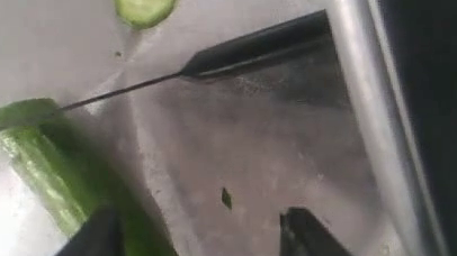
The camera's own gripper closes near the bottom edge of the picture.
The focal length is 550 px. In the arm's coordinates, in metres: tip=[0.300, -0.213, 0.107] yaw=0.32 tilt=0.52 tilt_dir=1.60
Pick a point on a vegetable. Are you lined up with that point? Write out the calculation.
Vegetable: at (106, 184)
Going straight down, the gripper lands at: (162, 219)
Gap right in the picture ≈ -0.021 m
Gap up in the picture ≈ 0.013 m
Picture right, in the arm's axes = (cos(yaw), sin(yaw)) = (cos(0.32), sin(0.32)) = (0.949, 0.315)
Picture up, in the arm's axes = (-sin(yaw), cos(yaw)) = (-0.315, 0.949)
Move = gap right × picture right + gap up × picture up = -0.021 × (0.949, 0.315) + 0.013 × (-0.315, 0.949) = (-0.024, 0.006) m
Target = tip + move = (0.300, -0.213) + (-0.024, 0.006) = (0.276, -0.207) m
Length of the move = √((-0.024)² + 0.006²) = 0.025 m
Lined up (within 0.02 m)? 0.025 ≥ 0.02, so no
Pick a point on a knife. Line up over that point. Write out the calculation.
Knife: at (257, 49)
Going straight down, the gripper lands at: (162, 219)
Gap right in the picture ≈ 0.035 m
Gap up in the picture ≈ 0.064 m
Picture right, in the arm's axes = (cos(yaw), sin(yaw)) = (cos(0.32), sin(0.32)) = (0.949, 0.315)
Picture up, in the arm's axes = (-sin(yaw), cos(yaw)) = (-0.315, 0.949)
Move = gap right × picture right + gap up × picture up = 0.035 × (0.949, 0.315) + 0.064 × (-0.315, 0.949) = (0.013, 0.072) m
Target = tip + move = (0.300, -0.213) + (0.013, 0.072) = (0.313, -0.141) m
Length of the move = √(0.013² + 0.072²) = 0.073 m
Lined up before moving (within 0.02 m)? 0.073 ≥ 0.02, so no
